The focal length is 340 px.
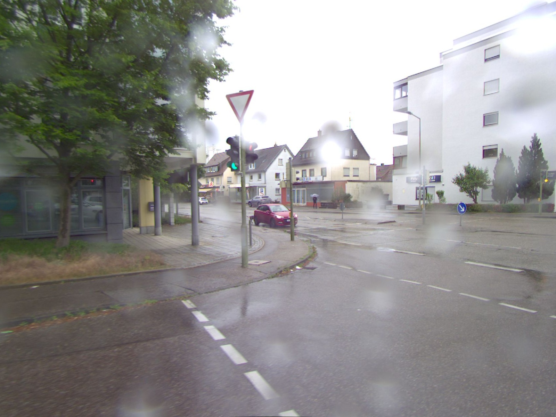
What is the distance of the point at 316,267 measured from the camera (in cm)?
921

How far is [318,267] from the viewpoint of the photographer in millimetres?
8998

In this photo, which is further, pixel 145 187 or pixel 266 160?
pixel 266 160

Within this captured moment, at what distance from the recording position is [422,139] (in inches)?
1544

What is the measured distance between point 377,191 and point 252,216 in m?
25.9

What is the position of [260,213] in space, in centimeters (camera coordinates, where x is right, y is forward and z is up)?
(-120, 2389, -34)

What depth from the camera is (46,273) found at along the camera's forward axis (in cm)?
609

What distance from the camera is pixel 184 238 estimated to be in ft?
47.2

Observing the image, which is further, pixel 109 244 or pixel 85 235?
pixel 85 235

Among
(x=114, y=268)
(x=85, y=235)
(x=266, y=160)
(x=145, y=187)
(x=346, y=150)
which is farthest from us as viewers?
(x=266, y=160)

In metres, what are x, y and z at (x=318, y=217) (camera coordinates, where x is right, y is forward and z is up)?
(3.21, 27.45, -0.67)

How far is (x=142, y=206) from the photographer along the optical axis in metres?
16.6

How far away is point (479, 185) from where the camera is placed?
29.0m

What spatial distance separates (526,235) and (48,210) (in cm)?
1769

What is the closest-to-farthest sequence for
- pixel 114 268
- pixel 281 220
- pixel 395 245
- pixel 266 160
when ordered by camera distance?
pixel 114 268 → pixel 395 245 → pixel 281 220 → pixel 266 160

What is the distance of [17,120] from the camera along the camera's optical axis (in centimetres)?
596

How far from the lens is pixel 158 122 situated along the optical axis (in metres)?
7.92

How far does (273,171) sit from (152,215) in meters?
47.8

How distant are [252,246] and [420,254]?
5503 mm

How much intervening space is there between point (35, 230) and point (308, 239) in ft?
32.0

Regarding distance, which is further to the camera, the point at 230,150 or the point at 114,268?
the point at 230,150

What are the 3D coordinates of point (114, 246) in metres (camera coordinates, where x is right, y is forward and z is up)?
(-4.32, 8.99, -0.95)

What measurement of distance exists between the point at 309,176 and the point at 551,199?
2715cm
